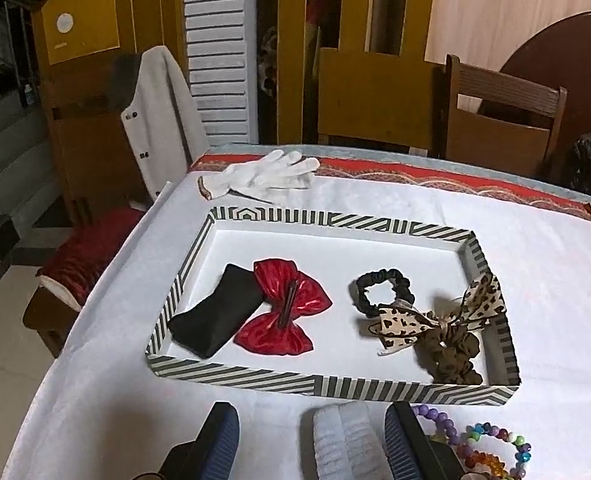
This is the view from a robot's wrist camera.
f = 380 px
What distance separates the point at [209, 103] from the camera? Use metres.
About 1.155 m.
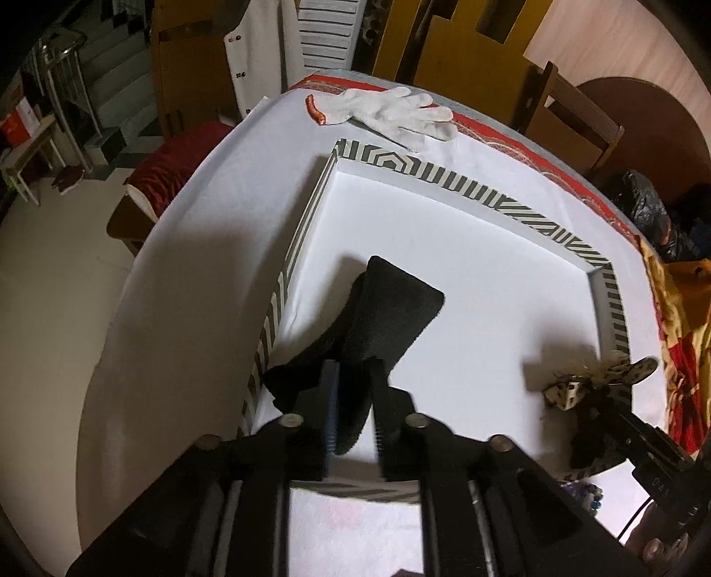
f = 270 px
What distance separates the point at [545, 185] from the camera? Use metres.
About 0.308 m.
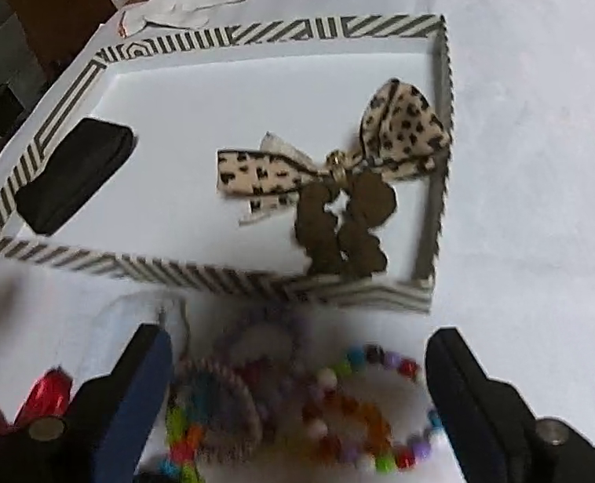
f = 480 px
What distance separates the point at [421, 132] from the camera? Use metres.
About 0.251 m.
